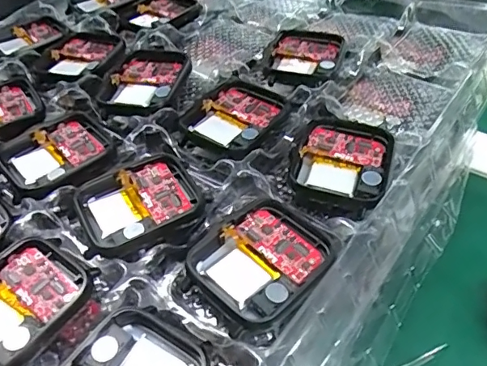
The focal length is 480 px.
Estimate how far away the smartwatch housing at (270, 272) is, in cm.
16.0
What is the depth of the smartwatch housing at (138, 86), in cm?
23.4
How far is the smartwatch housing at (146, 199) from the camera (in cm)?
18.3
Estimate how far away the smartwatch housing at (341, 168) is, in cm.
19.2
